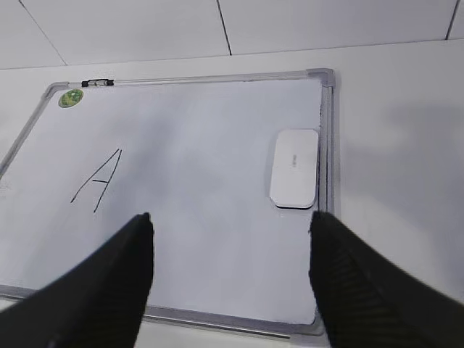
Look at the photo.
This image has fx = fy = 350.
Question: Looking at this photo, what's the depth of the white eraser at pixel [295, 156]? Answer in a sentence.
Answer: The estimated depth of the white eraser at pixel [295, 156] from the camera is 509 mm.

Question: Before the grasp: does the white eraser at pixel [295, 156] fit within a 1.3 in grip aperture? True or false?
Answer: False.

